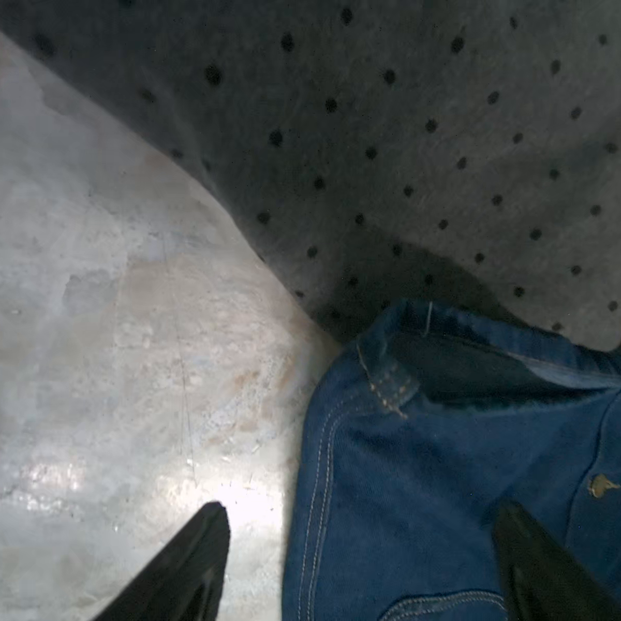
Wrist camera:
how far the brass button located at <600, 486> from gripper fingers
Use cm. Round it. 25 cm
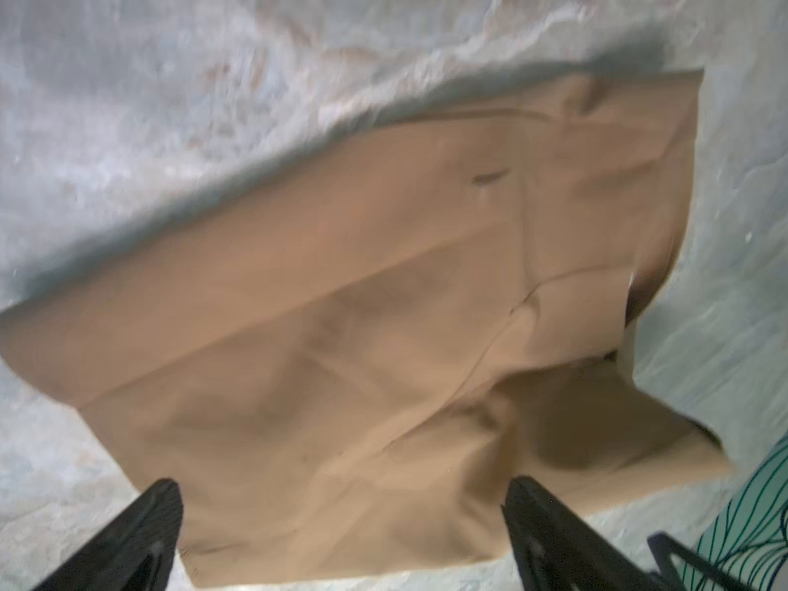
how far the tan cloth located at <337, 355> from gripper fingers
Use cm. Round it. 12 cm
